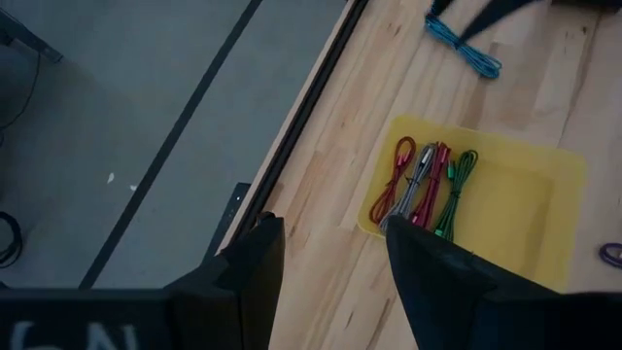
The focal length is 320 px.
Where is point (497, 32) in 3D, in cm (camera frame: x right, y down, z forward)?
(33.0, -26.2, 56.1)

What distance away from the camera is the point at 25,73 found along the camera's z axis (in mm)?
2280

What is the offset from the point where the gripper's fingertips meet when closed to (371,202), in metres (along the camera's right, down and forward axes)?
(0.083, 0.020, 0.398)

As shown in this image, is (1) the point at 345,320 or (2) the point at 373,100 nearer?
(1) the point at 345,320

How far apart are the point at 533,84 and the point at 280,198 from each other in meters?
0.463

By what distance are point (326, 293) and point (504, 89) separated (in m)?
0.444

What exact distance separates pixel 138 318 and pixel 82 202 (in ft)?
7.205

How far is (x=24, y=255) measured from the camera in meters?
1.756

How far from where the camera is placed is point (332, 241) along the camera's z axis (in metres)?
0.502

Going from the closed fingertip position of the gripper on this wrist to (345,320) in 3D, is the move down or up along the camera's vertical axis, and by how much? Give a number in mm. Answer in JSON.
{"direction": "down", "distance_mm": 190}

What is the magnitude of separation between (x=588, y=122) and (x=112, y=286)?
191.6cm

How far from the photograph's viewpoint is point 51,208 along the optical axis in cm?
182.2

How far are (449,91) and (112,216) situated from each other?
5.959ft

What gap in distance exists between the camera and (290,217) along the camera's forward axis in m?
0.530

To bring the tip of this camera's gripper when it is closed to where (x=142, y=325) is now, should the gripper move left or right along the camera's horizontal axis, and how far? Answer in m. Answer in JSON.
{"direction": "left", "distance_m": 0.029}

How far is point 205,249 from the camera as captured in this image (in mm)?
1526

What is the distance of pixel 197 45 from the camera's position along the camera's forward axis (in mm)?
2009

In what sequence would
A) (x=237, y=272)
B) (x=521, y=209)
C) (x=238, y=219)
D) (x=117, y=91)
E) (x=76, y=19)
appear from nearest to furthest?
(x=237, y=272), (x=521, y=209), (x=238, y=219), (x=117, y=91), (x=76, y=19)

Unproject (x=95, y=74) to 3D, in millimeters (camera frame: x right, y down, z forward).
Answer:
(-1490, -710, 2128)

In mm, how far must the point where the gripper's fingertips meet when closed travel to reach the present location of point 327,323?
406

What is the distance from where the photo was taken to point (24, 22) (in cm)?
248.2

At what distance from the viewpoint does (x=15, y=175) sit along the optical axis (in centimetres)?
197.2

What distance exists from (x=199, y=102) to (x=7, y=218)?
1.258 m

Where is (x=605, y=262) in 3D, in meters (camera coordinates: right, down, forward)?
(0.389, 0.111, 0.414)

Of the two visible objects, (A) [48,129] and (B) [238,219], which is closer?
(B) [238,219]

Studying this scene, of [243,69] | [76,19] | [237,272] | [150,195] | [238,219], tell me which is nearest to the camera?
[237,272]

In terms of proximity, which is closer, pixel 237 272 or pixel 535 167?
pixel 237 272
